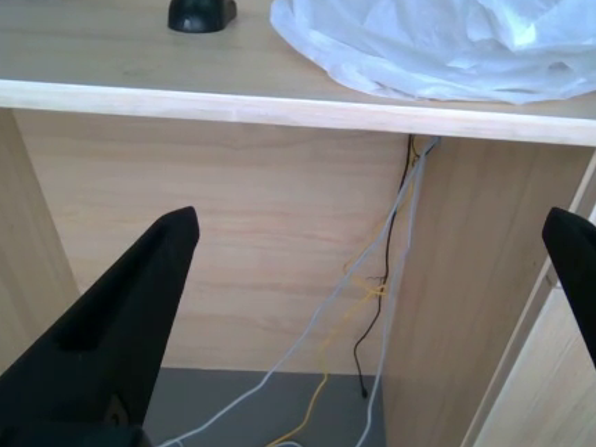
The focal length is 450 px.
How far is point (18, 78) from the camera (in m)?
0.283
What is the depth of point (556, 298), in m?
0.404
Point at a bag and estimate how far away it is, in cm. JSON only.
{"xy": [505, 42], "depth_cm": 24.2}
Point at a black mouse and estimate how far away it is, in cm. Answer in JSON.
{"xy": [201, 4], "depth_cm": 41.0}
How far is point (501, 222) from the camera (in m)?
0.497
